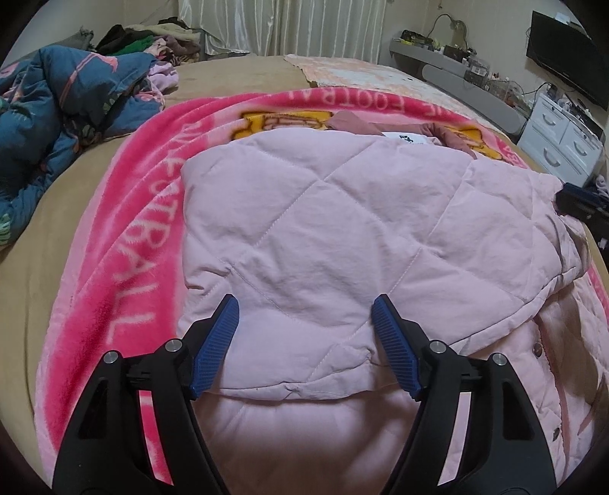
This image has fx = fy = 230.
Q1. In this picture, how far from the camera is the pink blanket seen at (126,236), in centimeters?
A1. The depth is 17.0cm.

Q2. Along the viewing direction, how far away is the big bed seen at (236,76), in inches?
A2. It's about 26.0in away.

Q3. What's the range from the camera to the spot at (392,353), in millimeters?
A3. About 81mm.

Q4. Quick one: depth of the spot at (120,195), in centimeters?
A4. Its depth is about 22.8cm.

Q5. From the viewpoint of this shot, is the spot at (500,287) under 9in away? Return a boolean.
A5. true

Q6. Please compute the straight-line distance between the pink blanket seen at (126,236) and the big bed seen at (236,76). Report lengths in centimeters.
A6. I get 76.9cm.

